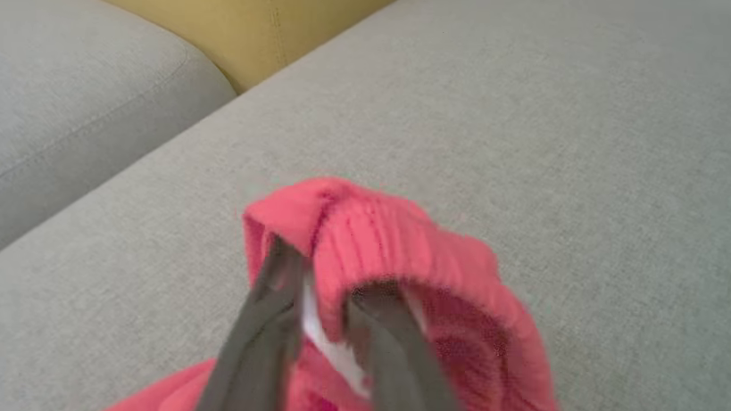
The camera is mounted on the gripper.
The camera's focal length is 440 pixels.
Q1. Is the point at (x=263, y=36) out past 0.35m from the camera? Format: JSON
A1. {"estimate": true}

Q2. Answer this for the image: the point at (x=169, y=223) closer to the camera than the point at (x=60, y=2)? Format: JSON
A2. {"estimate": true}

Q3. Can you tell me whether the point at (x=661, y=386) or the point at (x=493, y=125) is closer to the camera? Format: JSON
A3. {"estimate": "point at (x=661, y=386)"}

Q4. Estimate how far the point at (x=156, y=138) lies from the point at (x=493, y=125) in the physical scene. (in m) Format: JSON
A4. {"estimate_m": 0.325}

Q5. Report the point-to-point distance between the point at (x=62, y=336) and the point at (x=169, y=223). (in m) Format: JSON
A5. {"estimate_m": 0.076}

